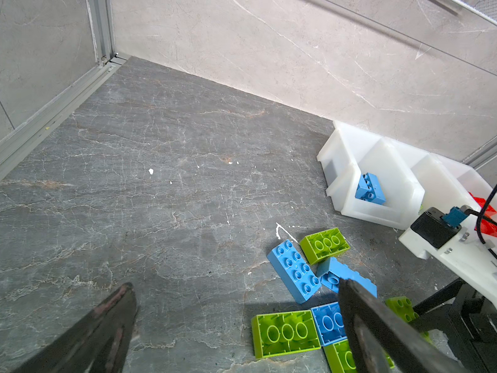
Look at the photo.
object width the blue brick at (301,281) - 0.04 m
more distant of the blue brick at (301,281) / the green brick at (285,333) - the blue brick
